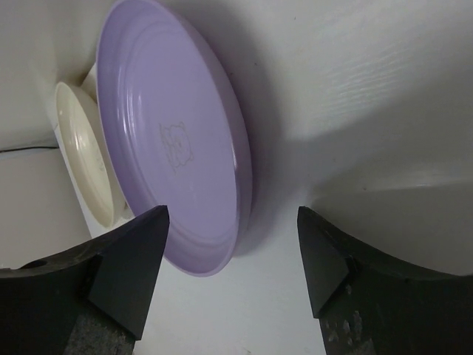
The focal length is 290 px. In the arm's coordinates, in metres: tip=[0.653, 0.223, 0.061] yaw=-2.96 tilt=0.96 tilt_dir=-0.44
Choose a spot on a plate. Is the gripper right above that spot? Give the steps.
Plate: pixel (173, 123)
Where the gripper would land: (248, 205)
Error right in the image ≈ -0.109 m
Error up in the image ≈ 0.026 m
Image right, in the arm's axes = (cos(yaw), sin(yaw)) = (cos(-2.96), sin(-2.96)) = (-0.984, -0.181)
Image up, in the arm's axes = (-sin(yaw), cos(yaw)) = (0.181, -0.984)
Move = error right · image right + error up · image up = -0.109 · (-0.984, -0.181) + 0.026 · (0.181, -0.984) = (0.112, -0.006) m
Goal = tip + move = (0.653, 0.223) + (0.112, -0.006) = (0.765, 0.217) m
Distance to move = √(0.112² + (-0.006)²) = 0.112 m
Lined up (within 0.02 m)? 0.112 ≥ 0.02, so no
